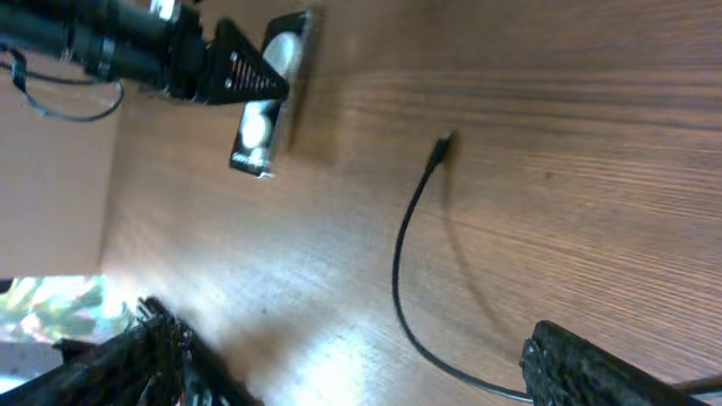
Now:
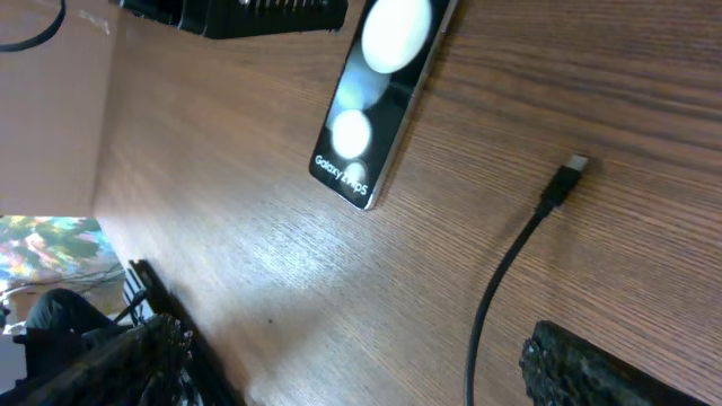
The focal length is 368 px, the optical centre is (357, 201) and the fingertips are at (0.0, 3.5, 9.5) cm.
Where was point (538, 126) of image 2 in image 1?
[425, 119]
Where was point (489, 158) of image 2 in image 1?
[399, 146]
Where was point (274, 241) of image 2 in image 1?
[263, 246]
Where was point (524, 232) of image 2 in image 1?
[420, 184]
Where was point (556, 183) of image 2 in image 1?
[435, 150]
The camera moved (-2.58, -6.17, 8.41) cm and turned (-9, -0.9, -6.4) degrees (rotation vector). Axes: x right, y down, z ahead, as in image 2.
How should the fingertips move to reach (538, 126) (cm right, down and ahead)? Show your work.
Match in image 1: (425, 119)
Lens distortion: small
With the camera's turn undone = (425, 119) rotated by (9, 0.9, 6.4) degrees = (447, 64)
Parallax in x = 447 - 538 = -91 px
Pixels from centre = 447 - 357 = 90 px
Depth = (focal length * move right - pixels from centre * move ahead) / parallax = (368 * (-2.58) - 90 * 8.41) / (-91) = (-949.44 - 756.9) / (-91) = -1706.34 / (-91) = 18.8 cm
Right of the camera = (x - centre x) * depth / focal length = (538 - 357) * 18.8 / 368 = 9.2 cm
Down from the camera = (y - centre y) * depth / focal length = (126 - 201) * 18.8 / 368 = -3.8 cm
From the fingertips = (right, down, depth) - fingertips = (9.2, -3.8, 18.8) - (0.0, 3.5, 9.5) = (9.2, -7.3, 9.3) cm
Between the fingers? no
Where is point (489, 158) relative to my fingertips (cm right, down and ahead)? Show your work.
Match in image 1: (399, 146)
Lens distortion: small
With the camera's turn undone = (399, 146) rotated by (9, 0.9, 6.4) degrees = (416, 91)
Parallax in x = 416 - 489 = -73 px
Pixels from centre = 416 - 357 = 59 px
Depth = (focal length * move right - pixels from centre * move ahead) / parallax = (368 * (-2.58) - 59 * 8.41) / (-73) = (-949.44 - 496.19) / (-73) = -1445.63 / (-73) = 19.8 cm
Right of the camera = (x - centre x) * depth / focal length = (489 - 357) * 19.8 / 368 = 7.1 cm
Down from the camera = (y - centre y) * depth / focal length = (158 - 201) * 19.8 / 368 = -2.3 cm
From the fingertips = (right, down, depth) - fingertips = (7.1, -2.3, 19.8) - (0.0, 3.5, 9.5) = (7.1, -5.8, 10.3) cm
Between the fingers? no
